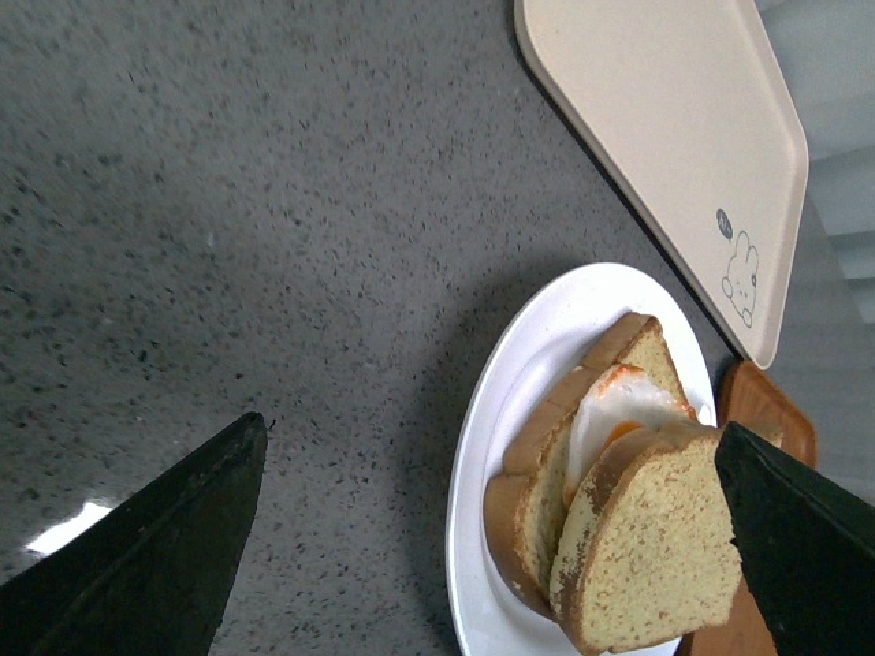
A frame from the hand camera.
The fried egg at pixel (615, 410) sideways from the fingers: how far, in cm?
7.4 centimeters to the right

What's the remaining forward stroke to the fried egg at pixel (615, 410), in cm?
12.3 centimeters

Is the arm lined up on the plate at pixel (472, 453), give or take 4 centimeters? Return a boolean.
false

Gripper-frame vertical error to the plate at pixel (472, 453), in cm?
6.8 centimeters down

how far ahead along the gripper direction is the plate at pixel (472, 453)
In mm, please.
74 millimeters

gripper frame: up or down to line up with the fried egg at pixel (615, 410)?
down

